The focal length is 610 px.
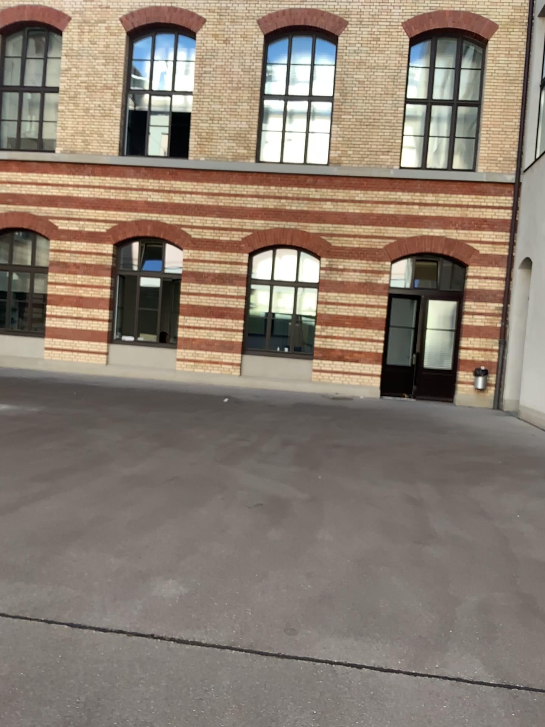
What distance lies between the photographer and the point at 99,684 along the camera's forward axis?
7.23 feet

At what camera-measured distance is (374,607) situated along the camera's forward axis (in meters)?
3.01

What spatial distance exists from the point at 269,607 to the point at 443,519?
218 cm

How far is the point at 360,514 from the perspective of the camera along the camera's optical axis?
15.2 ft

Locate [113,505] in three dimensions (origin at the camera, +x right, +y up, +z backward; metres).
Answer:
(-1.17, -1.05, -4.45)

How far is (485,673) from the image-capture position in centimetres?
248

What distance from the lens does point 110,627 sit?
2590 mm

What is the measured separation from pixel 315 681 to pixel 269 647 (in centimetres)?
28

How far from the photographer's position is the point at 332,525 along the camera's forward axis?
4.33 m

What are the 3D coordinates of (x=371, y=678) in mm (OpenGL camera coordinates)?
(383, -1238, -2381)

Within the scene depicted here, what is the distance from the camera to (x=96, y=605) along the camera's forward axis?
2.80 meters

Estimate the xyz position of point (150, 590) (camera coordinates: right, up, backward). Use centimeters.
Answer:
(-61, -113, -301)

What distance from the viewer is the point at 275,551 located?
3.73m

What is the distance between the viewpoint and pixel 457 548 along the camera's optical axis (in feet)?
13.3
